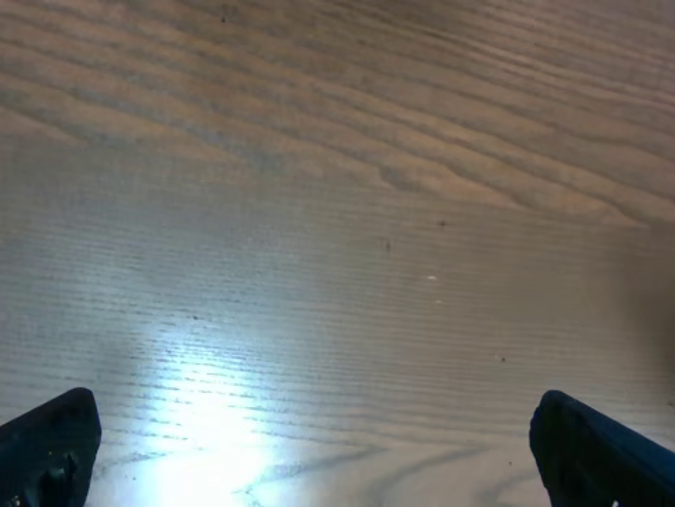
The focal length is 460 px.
pixel (324, 362)-pixel (82, 248) closer to camera = pixel (82, 248)
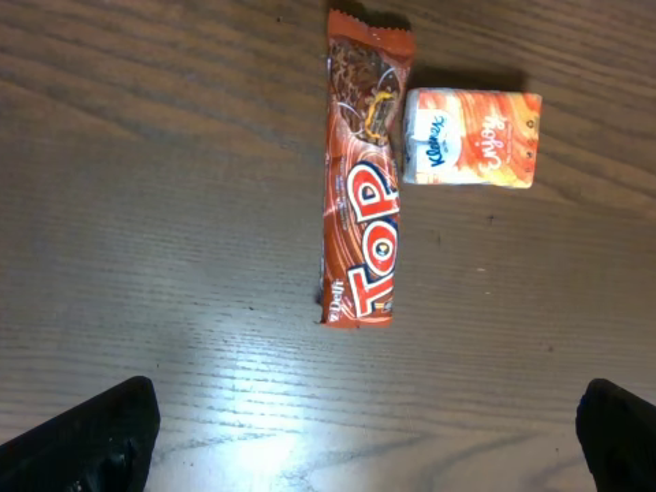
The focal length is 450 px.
pixel (101, 386)-pixel (73, 86) closer to camera = pixel (73, 86)
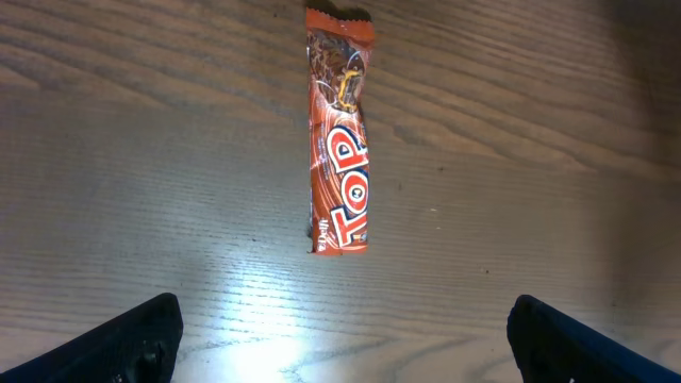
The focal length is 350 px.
pixel (499, 165)-pixel (40, 63) closer to camera = pixel (40, 63)
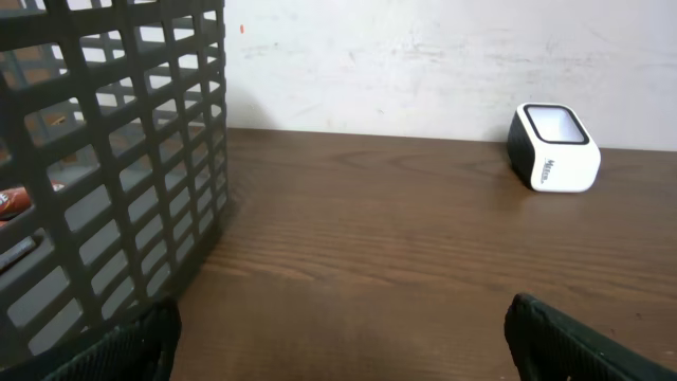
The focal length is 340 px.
pixel (291, 108)-pixel (583, 247) closer to camera = pixel (583, 247)
